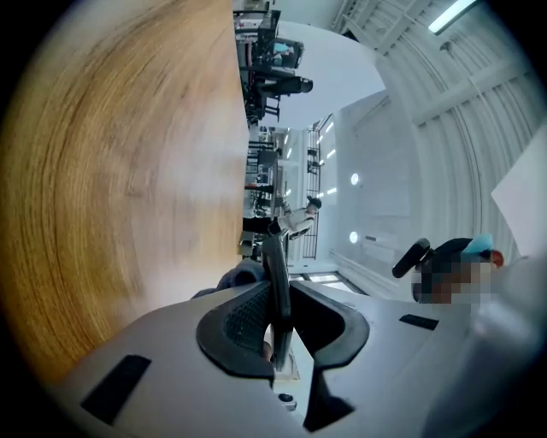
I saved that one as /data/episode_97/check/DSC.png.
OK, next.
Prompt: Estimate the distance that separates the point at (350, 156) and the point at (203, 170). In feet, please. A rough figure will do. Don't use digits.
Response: twenty-four feet

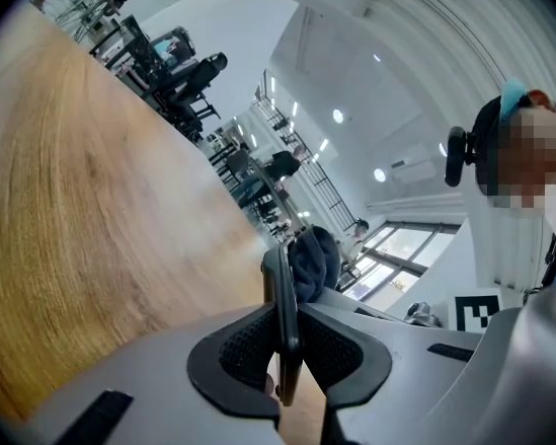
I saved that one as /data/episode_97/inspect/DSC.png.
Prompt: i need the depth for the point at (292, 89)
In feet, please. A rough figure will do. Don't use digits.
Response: seventeen feet

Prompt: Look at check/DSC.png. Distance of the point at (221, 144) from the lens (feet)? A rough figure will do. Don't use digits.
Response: one foot

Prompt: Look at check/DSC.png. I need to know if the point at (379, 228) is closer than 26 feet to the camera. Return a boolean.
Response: true

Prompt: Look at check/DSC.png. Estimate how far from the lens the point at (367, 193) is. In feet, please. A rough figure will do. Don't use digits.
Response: sixteen feet

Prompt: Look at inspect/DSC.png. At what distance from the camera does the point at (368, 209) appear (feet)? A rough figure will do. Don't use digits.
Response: twenty feet

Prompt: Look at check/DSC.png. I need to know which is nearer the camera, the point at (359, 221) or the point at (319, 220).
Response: the point at (359, 221)

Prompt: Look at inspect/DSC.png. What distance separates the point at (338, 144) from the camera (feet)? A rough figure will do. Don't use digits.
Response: nineteen feet

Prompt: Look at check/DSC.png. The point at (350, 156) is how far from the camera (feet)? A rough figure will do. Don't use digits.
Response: eighteen feet

